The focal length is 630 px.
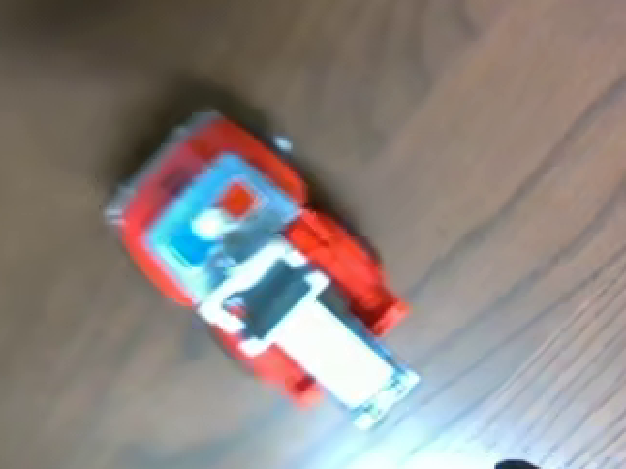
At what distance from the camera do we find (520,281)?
0.855ft

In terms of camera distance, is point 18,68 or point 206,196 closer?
point 206,196

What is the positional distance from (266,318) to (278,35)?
0.121 metres

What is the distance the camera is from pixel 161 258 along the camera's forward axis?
0.602ft

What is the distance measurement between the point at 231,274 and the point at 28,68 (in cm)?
13.4

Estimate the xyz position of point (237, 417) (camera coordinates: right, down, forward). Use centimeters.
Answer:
(-3.1, 7.5, 25.3)

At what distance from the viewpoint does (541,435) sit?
0.265 meters

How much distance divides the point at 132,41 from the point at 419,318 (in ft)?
0.512

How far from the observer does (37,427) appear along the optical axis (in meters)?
0.246

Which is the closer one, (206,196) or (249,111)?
(206,196)

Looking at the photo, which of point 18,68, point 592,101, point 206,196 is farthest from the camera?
point 592,101

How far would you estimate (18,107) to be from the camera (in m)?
0.238

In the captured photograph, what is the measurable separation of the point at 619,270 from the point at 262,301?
0.502 feet

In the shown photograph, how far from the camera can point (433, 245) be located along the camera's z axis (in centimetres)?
25.7

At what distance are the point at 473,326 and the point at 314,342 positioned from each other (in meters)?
0.100

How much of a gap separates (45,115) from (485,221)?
177mm

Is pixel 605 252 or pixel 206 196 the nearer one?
pixel 206 196

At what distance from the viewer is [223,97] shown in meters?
0.246

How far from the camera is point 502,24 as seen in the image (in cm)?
25.4

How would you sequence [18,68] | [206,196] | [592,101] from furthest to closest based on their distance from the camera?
[592,101], [18,68], [206,196]

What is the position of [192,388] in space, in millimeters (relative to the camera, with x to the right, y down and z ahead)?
(-49, 63, 251)

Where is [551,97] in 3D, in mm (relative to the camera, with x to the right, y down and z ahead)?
(86, -50, 258)

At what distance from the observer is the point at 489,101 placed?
0.256m
